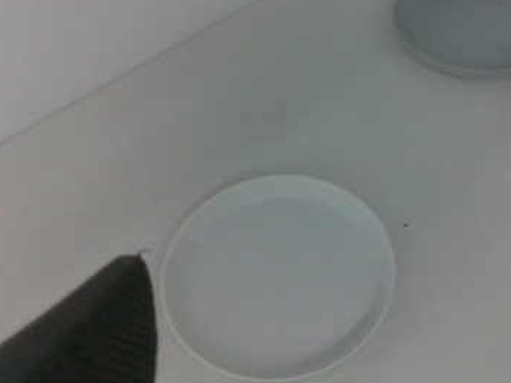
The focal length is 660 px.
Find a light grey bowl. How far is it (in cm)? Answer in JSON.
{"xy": [473, 19], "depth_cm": 77.1}
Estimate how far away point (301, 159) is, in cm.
65.7
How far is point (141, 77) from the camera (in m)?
0.74
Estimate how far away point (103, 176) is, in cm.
64.9
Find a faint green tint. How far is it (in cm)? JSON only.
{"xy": [275, 276], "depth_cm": 56.6}
